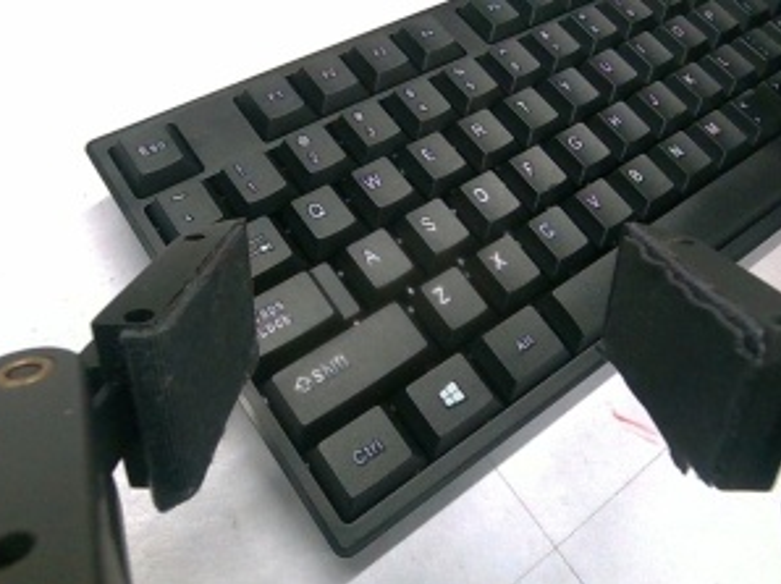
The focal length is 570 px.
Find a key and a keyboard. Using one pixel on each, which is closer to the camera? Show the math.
Key: at (362, 462), depth ≈ 12.4 cm
Keyboard: at (436, 163), depth ≈ 16.0 cm
Depths: 12.4 < 16.0
Closer: key
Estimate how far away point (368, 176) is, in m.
0.15
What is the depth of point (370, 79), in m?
0.17
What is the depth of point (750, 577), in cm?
14.1
